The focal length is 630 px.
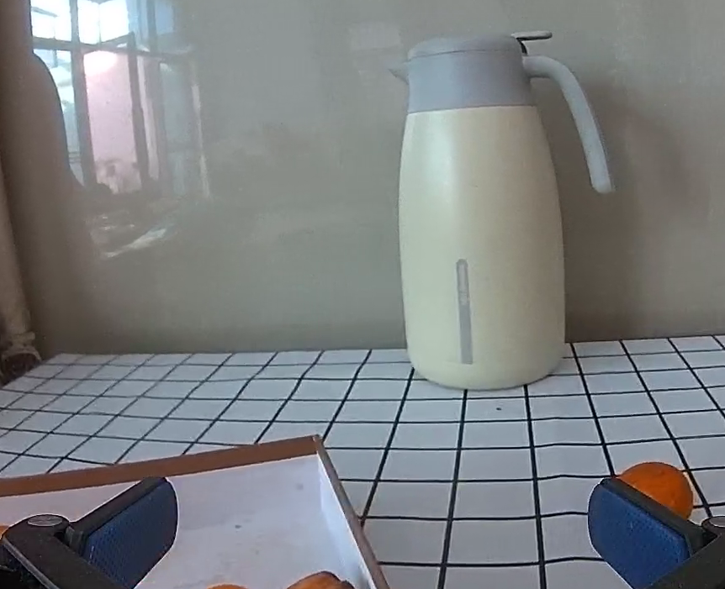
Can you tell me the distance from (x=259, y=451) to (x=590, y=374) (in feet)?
0.96

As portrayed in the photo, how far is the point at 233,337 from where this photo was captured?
66.7 centimetres

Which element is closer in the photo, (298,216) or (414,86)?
(414,86)

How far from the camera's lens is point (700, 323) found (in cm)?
55.7

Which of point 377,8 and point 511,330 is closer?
point 511,330

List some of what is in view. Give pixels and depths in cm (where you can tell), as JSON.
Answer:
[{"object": "white tray", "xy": [251, 512], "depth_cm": 32.3}, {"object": "cream thermos jug", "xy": [483, 222], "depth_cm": 45.1}, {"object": "loose orange", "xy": [659, 487]}]

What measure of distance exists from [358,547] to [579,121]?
1.146 feet

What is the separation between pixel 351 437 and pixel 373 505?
9.0 cm

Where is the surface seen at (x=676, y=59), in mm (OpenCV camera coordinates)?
(293, -227, 512)

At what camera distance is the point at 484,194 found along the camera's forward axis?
0.45 m

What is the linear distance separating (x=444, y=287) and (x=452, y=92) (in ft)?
0.48

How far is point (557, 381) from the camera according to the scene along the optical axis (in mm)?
480

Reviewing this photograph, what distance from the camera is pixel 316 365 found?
57.5cm

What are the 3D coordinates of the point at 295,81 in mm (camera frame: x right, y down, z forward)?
(-67, -211, 595)

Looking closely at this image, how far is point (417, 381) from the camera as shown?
0.51 m

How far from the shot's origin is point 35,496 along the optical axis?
0.30 meters

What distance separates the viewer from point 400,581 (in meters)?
0.27

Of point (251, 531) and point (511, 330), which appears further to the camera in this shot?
point (511, 330)
